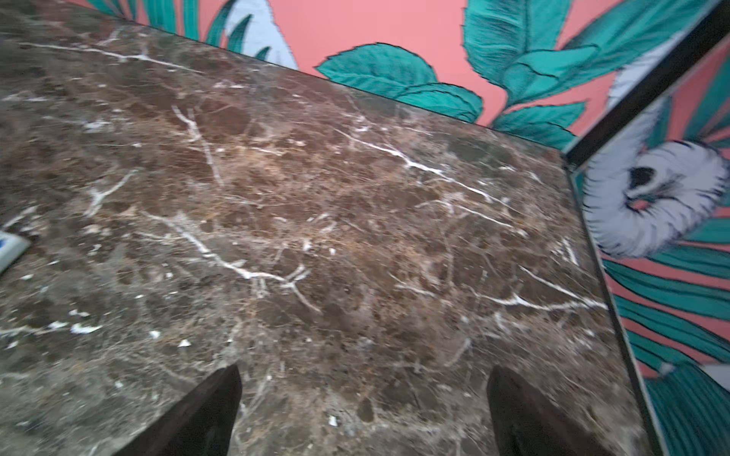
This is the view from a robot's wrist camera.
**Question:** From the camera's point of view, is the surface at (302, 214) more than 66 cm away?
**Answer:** No.

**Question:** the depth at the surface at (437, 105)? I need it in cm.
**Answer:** 51.6

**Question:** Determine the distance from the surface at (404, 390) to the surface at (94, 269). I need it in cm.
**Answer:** 32.4

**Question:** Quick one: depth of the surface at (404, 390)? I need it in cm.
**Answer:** 24.5

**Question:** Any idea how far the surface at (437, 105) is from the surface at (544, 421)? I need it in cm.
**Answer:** 54.6

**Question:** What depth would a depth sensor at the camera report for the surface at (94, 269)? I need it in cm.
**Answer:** 25.3

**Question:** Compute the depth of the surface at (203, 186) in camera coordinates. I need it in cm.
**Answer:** 32.0

